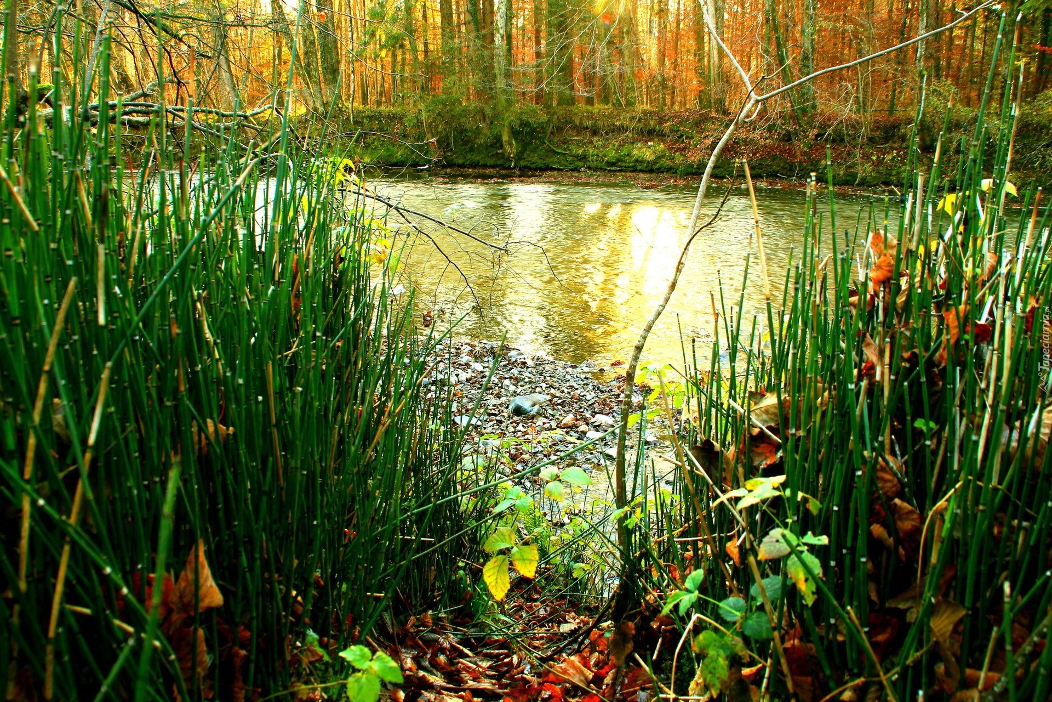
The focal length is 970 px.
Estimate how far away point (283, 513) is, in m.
1.086
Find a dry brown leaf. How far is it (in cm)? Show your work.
Location: (188, 590)
Endpoints: (177, 624), (203, 541)
Size in the image = sqrt((203 - 177)^2 + (624 - 541)^2) = 87 px
Actual size ≈ 9.0 cm
Depth = focal length * actual size / size in the image = 970 * 9.0 / 87 = 100.3 cm
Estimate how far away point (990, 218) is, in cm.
119.3
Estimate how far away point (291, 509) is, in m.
1.087
